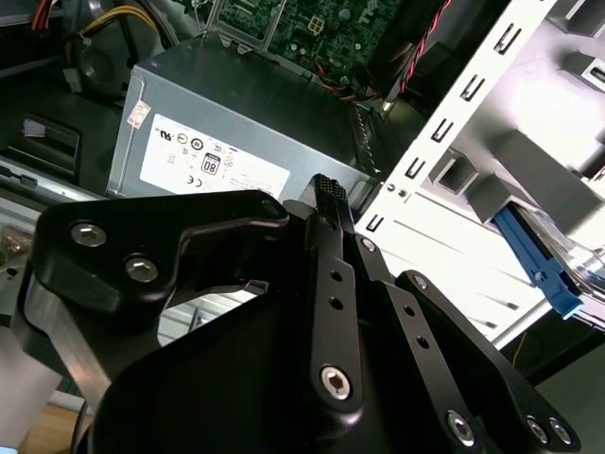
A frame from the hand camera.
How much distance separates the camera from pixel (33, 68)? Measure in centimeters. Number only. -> 31.2
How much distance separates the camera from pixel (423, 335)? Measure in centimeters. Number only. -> 8.6
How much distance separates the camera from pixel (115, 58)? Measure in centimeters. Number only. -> 32.0
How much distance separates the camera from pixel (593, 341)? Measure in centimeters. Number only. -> 160.2
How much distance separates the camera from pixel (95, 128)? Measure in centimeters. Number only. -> 30.0
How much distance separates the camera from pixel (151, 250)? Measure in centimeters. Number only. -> 7.7
